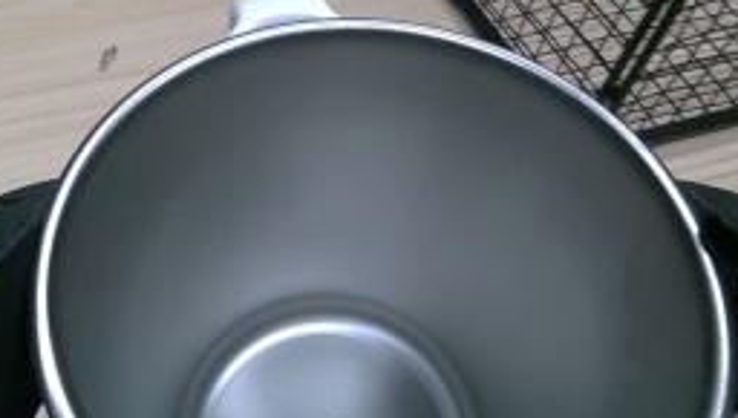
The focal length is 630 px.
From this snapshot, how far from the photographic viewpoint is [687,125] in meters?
0.244

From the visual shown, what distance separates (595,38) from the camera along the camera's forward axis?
27.5cm

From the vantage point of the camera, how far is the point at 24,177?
0.665ft

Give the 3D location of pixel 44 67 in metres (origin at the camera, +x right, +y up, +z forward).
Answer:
(-0.128, 0.055, 0.233)

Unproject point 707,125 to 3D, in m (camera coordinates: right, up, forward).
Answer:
(0.128, 0.032, 0.248)

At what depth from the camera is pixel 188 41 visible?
250mm

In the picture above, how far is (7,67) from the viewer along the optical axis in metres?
0.231

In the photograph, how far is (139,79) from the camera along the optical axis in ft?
0.772

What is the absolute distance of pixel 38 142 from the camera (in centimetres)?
21.2

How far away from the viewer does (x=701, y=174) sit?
0.237 metres

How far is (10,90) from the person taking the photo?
0.736 ft

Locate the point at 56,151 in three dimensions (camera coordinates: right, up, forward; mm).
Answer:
(-110, 20, 210)
